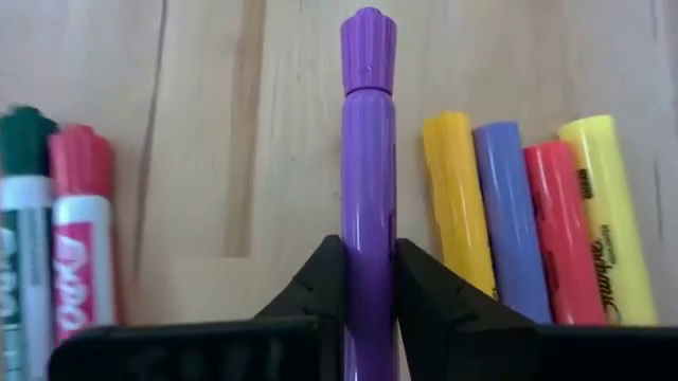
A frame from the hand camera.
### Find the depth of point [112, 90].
14.5 centimeters from the camera.

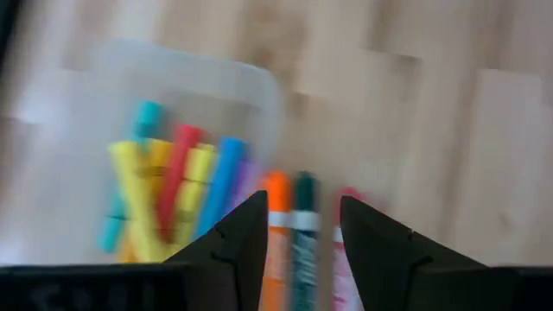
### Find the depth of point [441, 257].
6.1 centimeters from the camera.

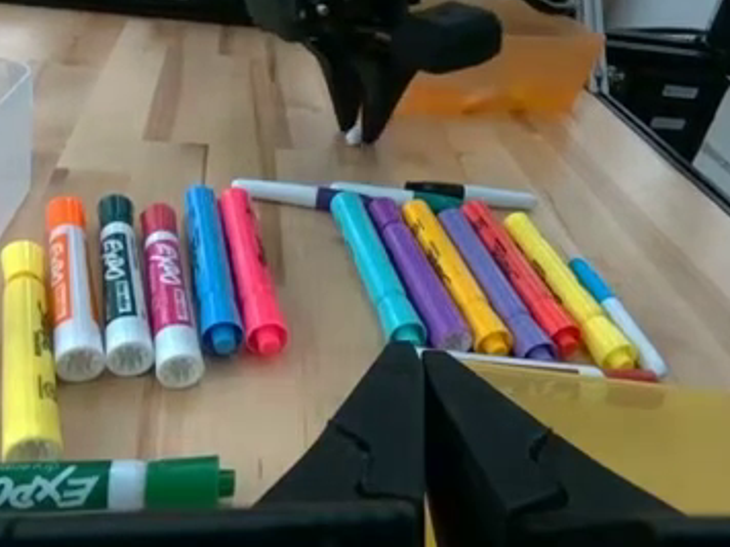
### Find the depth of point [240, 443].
25.6 centimeters from the camera.

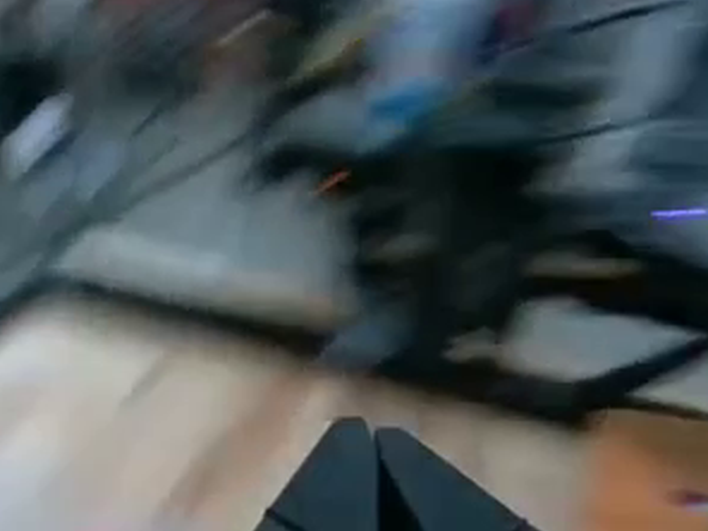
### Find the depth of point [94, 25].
282.9 centimeters from the camera.

